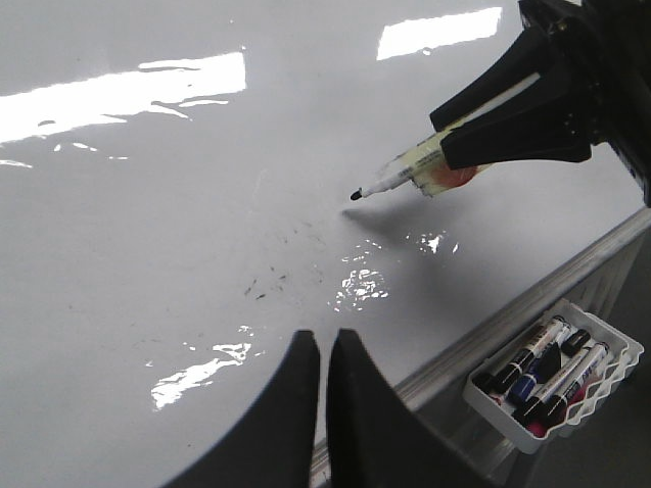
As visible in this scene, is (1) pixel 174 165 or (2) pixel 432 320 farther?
(2) pixel 432 320

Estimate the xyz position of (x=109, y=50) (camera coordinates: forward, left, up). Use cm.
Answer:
(25.6, 11.0, 9.9)

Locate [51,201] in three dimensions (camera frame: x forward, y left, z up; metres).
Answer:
(0.228, 0.123, 0.019)

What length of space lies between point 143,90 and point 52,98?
43 millimetres

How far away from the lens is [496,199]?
14.83 inches

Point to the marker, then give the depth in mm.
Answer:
(392, 182), 295 mm

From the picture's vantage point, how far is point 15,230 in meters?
0.219

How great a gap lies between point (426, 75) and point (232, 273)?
0.216 meters

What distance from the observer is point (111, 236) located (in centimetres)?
23.7

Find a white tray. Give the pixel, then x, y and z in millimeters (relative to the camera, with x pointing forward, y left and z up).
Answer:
[556, 380], at (532, -239, -141)

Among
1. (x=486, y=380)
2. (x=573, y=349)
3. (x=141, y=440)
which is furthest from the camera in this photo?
(x=573, y=349)

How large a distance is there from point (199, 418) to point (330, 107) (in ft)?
0.641

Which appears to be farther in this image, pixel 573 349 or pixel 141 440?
pixel 573 349

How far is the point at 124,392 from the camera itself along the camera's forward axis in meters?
0.225

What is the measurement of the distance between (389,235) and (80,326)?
0.593ft

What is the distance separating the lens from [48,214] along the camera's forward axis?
8.90 inches

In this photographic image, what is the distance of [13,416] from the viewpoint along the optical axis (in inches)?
8.04

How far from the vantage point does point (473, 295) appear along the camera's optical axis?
1.131ft

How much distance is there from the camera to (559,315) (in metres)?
0.615
